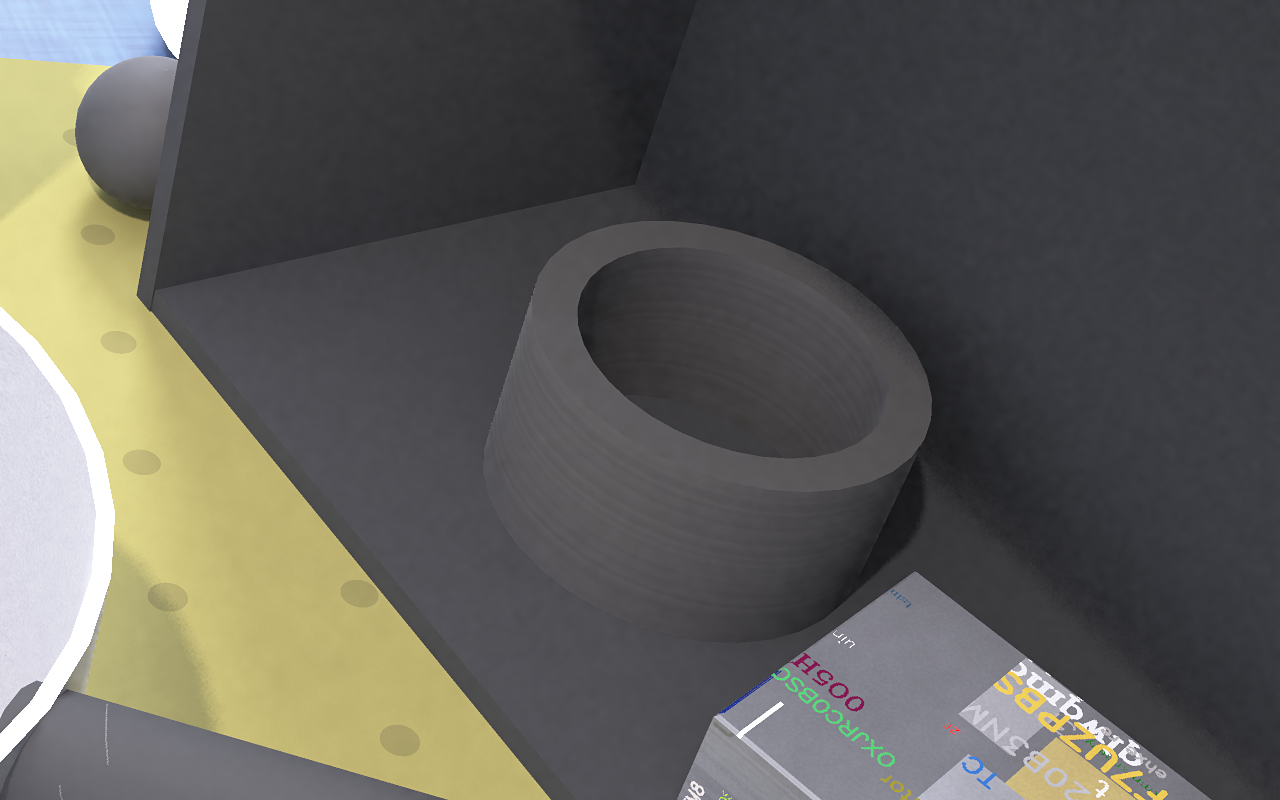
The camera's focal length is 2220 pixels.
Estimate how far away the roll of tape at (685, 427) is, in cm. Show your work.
Actual span ≈ 9.3 cm
Endpoints: (508, 372), (897, 494)
Span in pixels = √((897 - 508)² + (494 - 372)²) = 408 px
Depth = focal length · actual span / span in pixels = 2220 · 9.3 / 408 = 50.6 cm
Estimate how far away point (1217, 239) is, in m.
0.502
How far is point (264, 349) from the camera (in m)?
0.546
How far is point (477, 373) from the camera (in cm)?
56.2
